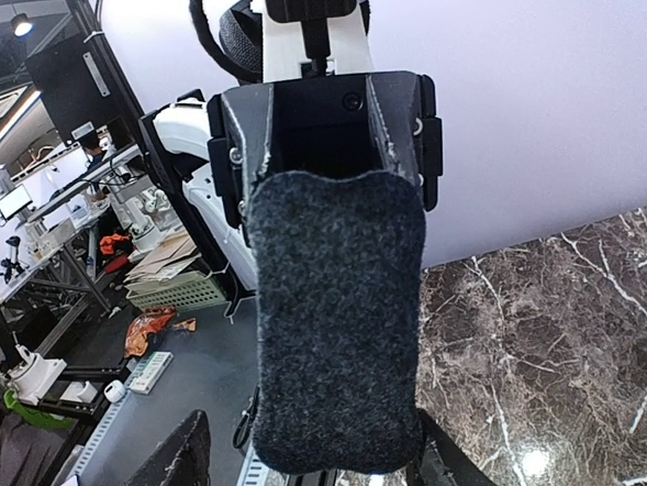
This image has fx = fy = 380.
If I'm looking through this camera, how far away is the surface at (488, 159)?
About 55.3 cm
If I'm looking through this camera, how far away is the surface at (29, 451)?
About 58.5 cm
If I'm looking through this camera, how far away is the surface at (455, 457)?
About 6.8 cm
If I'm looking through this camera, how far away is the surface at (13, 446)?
About 58.5 cm
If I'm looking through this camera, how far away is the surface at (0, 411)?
About 66.2 cm
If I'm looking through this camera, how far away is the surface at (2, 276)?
About 247.9 cm
